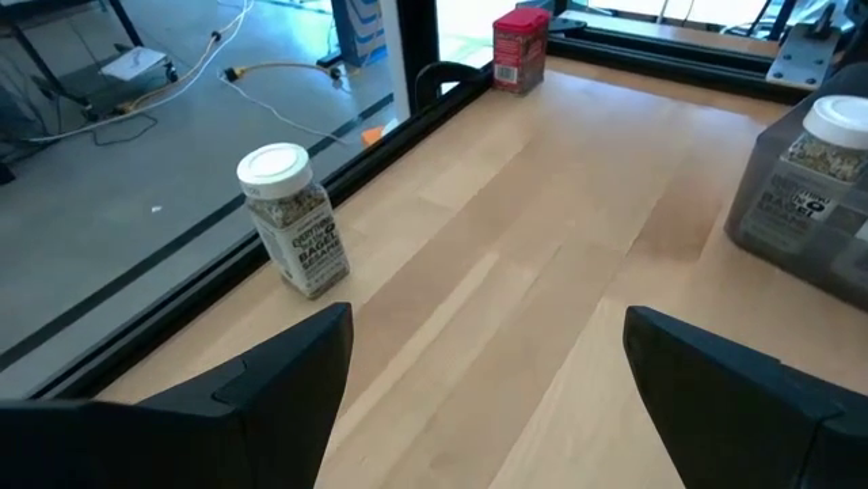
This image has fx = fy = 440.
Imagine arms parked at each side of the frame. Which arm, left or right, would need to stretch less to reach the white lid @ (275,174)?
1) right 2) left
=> 2
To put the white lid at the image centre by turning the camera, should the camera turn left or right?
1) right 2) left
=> 2
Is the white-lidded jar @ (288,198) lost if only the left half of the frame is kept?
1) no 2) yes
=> 1
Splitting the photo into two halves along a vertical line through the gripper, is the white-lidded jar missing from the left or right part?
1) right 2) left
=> 1
